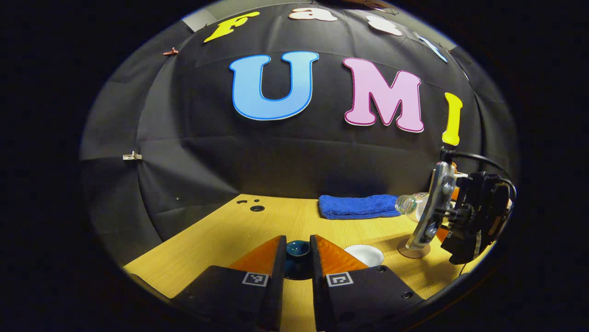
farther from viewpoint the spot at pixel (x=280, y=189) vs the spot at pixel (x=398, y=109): the spot at pixel (x=280, y=189)
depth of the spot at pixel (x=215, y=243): 25 centimetres
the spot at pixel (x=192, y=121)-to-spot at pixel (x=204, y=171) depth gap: 9 centimetres
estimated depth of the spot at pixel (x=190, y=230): 28 centimetres
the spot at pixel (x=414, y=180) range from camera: 47 centimetres
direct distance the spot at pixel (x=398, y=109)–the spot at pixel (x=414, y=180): 35 centimetres
